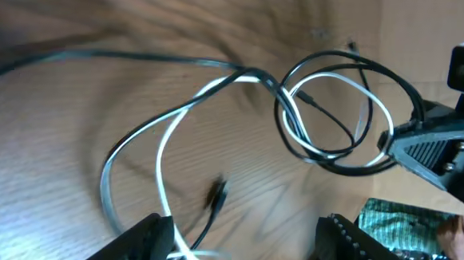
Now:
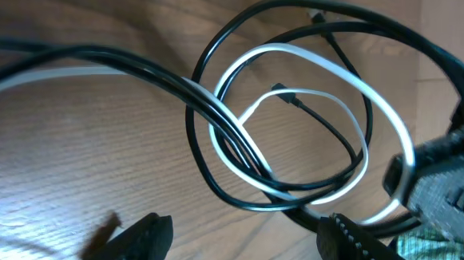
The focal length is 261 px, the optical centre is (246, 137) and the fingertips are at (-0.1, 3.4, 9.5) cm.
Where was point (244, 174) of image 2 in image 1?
[302, 141]
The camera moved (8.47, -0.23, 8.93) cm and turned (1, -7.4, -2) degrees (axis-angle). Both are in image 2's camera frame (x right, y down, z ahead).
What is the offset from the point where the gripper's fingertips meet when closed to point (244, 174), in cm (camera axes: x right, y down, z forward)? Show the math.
Same point in image 1: (302, 141)
Lens distortion: small
Without the rotation = (302, 141) rotated by (-1, 7.4, 2) degrees = (338, 148)
Disparity in x = 338 - 244 = 94 px
Pixels from centre = 338 - 246 = 92 px
Depth = (focal length * move right - pixels from centre * move ahead) / disparity = (261 * 8.47 - 92 * 8.93) / 94 = (2210.67 - 821.56) / 94 = 1389.11 / 94 = 14.8 cm
Right of the camera = (x - centre x) * depth / focal length = (244 - 246) * 14.8 / 261 = -0.1 cm
Down from the camera = (y - centre y) * depth / focal length = (174 - 137) * 14.8 / 261 = 2.1 cm
From the fingertips = (right, down, depth) - fingertips = (-0.1, 2.1, 14.8) - (-0.1, 3.4, 9.5) = (0.0, -1.3, 5.3) cm
Between the fingers? no
